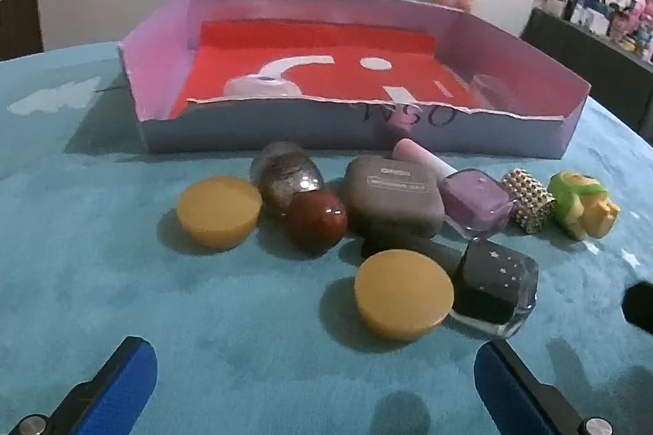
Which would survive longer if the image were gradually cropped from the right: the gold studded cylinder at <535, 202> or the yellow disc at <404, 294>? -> The yellow disc.
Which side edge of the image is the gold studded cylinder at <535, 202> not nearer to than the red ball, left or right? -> Left.
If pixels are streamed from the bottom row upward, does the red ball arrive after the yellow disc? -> Yes.
